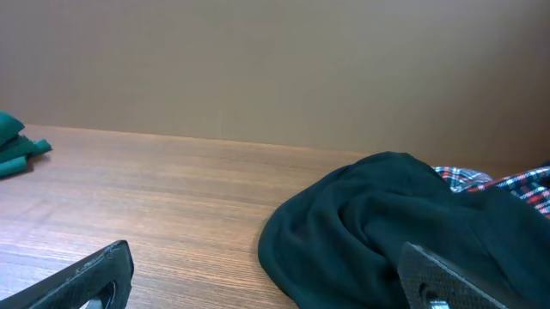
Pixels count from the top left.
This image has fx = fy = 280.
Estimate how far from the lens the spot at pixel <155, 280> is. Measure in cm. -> 30.0 cm
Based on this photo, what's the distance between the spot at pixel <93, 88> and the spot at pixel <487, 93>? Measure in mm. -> 839 mm
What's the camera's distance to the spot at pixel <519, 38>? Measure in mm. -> 478 mm
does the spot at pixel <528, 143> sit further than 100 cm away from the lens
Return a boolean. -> false
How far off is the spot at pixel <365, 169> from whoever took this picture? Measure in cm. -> 34.5 cm
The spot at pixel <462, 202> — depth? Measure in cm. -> 29.1 cm
